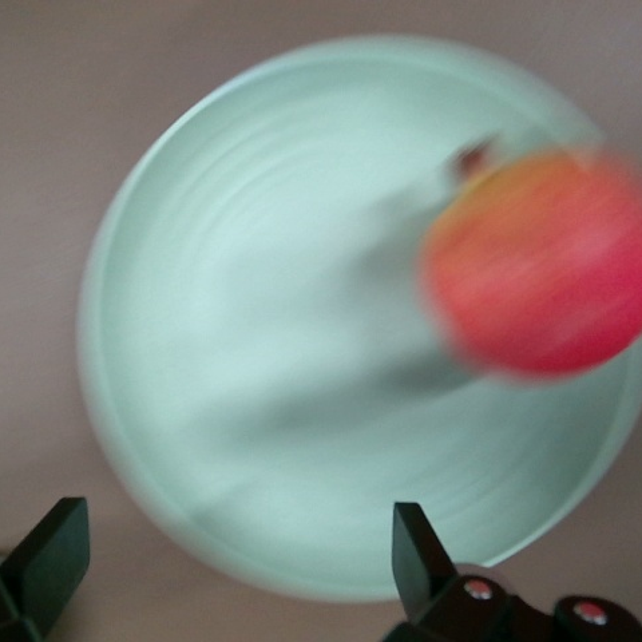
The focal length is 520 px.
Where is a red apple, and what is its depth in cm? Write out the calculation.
Position in the image: (551, 261)
Edges: (508, 166), (597, 366)
Apparent size = √((597 - 508)² + (366 - 166)²) = 219 px
True size ≈ 7.0 cm
Distance from the camera = focal length · true size / apparent size = 520 · 7.0 / 219 = 16.6 cm
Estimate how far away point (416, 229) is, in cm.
22.3
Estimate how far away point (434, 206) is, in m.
0.22
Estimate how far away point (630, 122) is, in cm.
21.7
